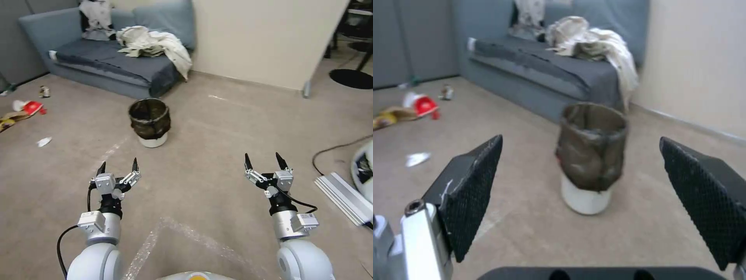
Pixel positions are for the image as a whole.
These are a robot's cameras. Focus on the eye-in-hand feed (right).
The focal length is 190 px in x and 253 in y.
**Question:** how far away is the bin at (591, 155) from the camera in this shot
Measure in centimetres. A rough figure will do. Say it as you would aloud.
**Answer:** fifty-seven centimetres

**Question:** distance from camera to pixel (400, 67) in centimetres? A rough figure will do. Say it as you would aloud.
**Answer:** one hundred forty-nine centimetres

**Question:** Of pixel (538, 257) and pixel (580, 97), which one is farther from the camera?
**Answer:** pixel (580, 97)

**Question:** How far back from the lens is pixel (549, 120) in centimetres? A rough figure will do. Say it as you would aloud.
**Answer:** one hundred twenty-five centimetres

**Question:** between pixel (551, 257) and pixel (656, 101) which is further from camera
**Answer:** pixel (656, 101)

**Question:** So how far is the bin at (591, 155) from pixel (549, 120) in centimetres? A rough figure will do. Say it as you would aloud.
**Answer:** seventy-one centimetres

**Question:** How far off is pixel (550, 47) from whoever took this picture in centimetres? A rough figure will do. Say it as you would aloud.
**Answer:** one hundred fifty-five centimetres

